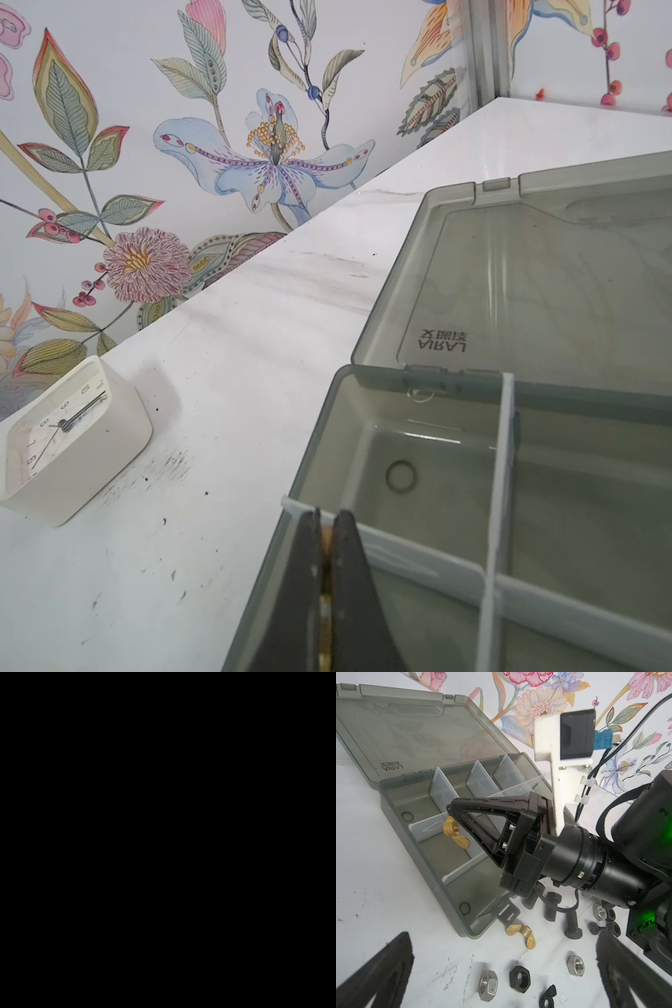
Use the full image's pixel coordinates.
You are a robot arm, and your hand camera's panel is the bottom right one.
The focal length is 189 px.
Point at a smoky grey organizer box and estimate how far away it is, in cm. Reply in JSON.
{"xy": [422, 861], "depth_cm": 20.6}
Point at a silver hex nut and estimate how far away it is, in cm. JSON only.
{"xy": [488, 986], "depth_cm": 20.3}
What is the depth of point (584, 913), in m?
0.355
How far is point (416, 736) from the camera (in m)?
0.332
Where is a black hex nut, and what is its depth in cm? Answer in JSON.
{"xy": [520, 978], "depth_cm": 24.3}
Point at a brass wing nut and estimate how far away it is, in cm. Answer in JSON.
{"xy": [455, 833], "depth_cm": 21.2}
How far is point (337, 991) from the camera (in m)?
0.061
